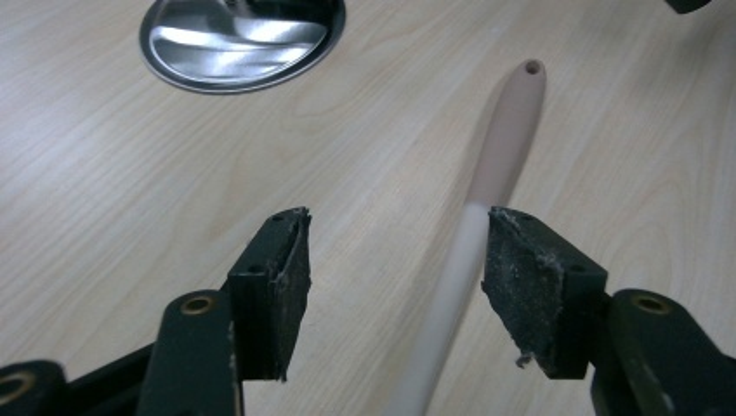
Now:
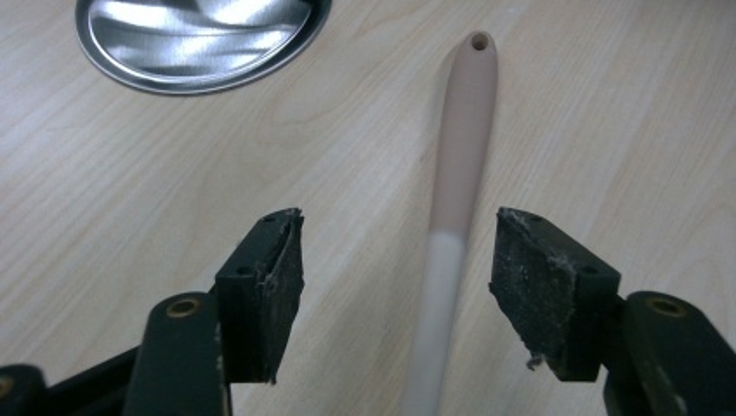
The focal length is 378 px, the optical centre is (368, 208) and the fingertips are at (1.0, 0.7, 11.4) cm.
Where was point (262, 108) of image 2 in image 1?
[286, 103]
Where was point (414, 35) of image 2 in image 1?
[412, 49]
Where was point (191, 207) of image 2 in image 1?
[225, 177]
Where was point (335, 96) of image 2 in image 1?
[345, 95]
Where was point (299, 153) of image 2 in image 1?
[315, 137]
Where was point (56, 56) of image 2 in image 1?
[123, 64]
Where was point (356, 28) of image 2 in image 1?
[364, 44]
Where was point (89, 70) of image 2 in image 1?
[148, 75]
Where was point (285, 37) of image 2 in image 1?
[303, 51]
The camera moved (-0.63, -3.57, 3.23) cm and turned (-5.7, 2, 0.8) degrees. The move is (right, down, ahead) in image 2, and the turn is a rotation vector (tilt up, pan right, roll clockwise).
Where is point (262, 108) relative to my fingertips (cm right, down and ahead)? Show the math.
Match in image 1: (286, 103)
Lens distortion: small
With the camera's turn undone = (286, 103) rotated by (5.7, -2, -0.8) degrees = (267, 61)
Shift in y = 61 − 108 = -47 px
Pixels from centre = 61 − 208 = -147 px
Depth = (focal length × move down − pixels from centre × move ahead) / shift = (378 × (-3.57) − (-147) × 3.23) / (-47) = (-1349.46 − (-474.81)) / (-47) = -874.65 / (-47) = 18.6 cm
Right of the camera = (x − centre x) × depth / focal length = (262 − 368) × 18.6 / 378 = -5.2 cm
Down from the camera = (y − centre y) × depth / focal length = (108 − 208) × 18.6 / 378 = -4.9 cm
Offset = (right, down, depth) − fingertips = (-5.2, -4.9, 18.6) − (1.0, 0.7, 11.4) = (-6.2, -5.6, 7.2) cm
If I closed now, would that point be between the fingertips? no
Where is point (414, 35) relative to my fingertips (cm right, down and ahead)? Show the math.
Match in image 1: (412, 49)
Lens distortion: small
With the camera's turn undone = (412, 49) rotated by (5.7, -2, -0.8) degrees = (398, 3)
Shift in y = 3 − 35 = -32 px
Pixels from centre = 3 − 208 = -205 px
Depth = (focal length × move down − pixels from centre × move ahead) / shift = (378 × (-3.57) − (-205) × 3.23) / (-32) = (-1349.46 − (-662.15)) / (-32) = -687.31 / (-32) = 21.5 cm
Right of the camera = (x − centre x) × depth / focal length = (414 − 368) × 21.5 / 378 = 2.6 cm
Down from the camera = (y − centre y) × depth / focal length = (35 − 208) × 21.5 / 378 = -9.8 cm
Offset = (right, down, depth) − fingertips = (2.6, -9.8, 21.5) − (1.0, 0.7, 11.4) = (1.6, -10.5, 10.1) cm
If I closed now, would that point be between the fingertips? no
